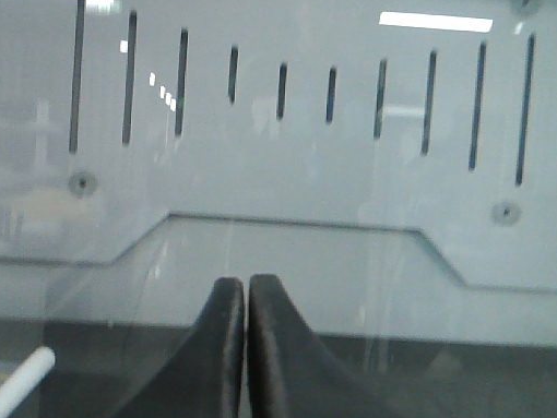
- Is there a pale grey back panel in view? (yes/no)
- yes
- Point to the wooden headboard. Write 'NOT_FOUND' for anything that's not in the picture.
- NOT_FOUND
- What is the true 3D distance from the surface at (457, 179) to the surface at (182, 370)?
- 41.5 in
